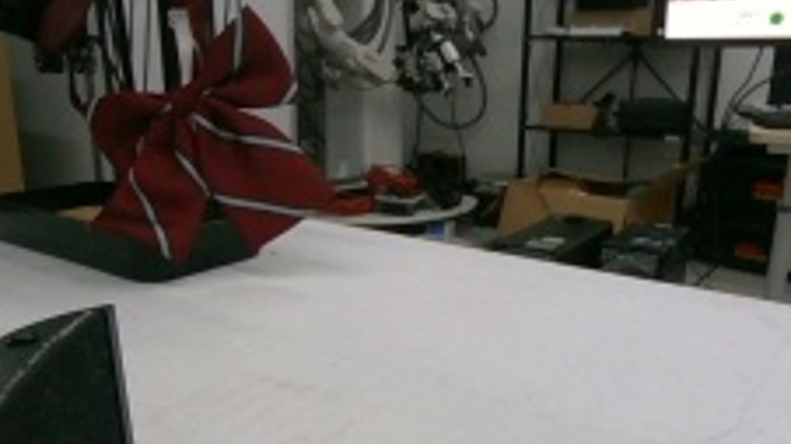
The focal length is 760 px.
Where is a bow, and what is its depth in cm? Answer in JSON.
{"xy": [197, 155], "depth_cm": 44.6}
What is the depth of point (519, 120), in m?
3.290
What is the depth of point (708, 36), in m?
1.639
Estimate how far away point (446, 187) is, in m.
3.307
